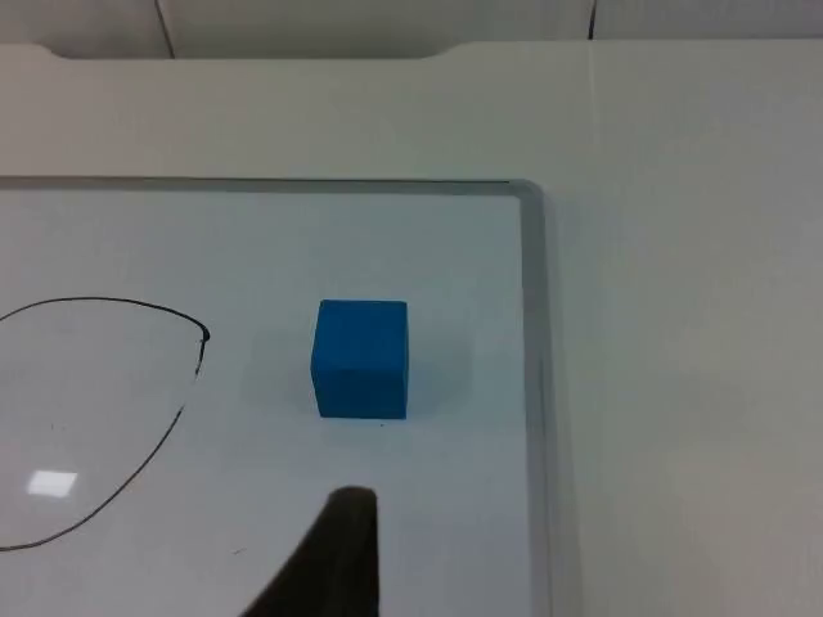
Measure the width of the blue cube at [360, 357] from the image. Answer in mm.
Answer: Approximately 52 millimeters.
